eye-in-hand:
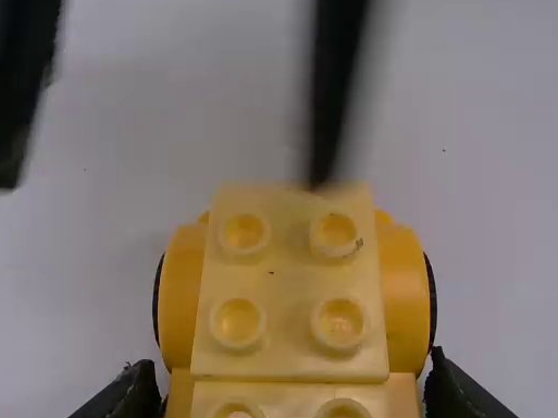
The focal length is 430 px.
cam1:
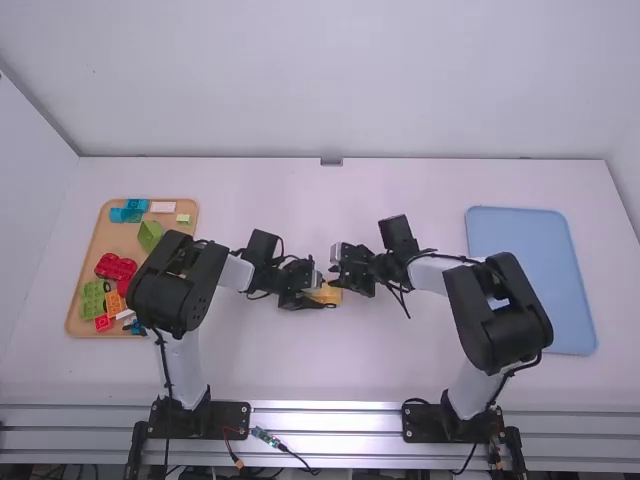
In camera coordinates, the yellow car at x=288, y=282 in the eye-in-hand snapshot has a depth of 73 mm.
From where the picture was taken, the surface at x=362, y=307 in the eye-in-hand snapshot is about 69 mm away.
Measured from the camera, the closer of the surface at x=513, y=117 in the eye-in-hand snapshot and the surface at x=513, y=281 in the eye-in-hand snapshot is the surface at x=513, y=281 in the eye-in-hand snapshot.
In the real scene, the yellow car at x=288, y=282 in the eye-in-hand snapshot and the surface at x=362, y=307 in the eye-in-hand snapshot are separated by 13 mm, point to point.
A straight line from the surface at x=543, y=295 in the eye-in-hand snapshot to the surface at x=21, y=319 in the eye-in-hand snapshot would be 144 mm long.
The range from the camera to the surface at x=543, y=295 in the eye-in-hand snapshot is 115 mm.
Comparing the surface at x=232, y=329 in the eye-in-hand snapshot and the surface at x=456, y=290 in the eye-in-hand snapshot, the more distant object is the surface at x=456, y=290 in the eye-in-hand snapshot.
